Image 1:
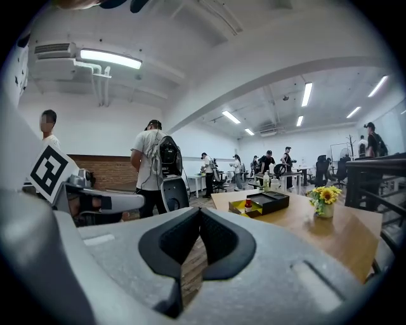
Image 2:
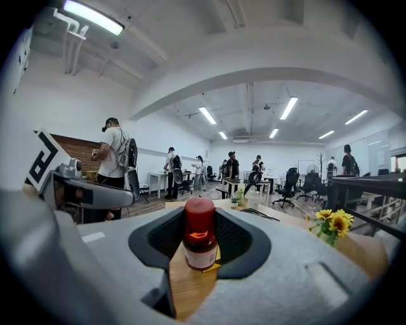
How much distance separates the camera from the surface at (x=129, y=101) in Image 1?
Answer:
2.20m
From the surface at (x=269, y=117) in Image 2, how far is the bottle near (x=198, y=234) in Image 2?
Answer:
5.26m
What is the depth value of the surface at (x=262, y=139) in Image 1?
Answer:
5.18m
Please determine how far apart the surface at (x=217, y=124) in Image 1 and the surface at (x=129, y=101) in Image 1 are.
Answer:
3.76m
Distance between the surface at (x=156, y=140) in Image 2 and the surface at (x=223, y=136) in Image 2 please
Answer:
3.41m
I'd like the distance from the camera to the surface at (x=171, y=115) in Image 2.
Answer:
3.47m
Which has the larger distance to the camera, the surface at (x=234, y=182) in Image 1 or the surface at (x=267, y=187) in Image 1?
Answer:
the surface at (x=234, y=182) in Image 1
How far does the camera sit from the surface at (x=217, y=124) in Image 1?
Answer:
4.55m
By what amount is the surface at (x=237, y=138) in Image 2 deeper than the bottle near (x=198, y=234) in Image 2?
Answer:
5.53m
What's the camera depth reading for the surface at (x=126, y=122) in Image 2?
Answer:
2.10m
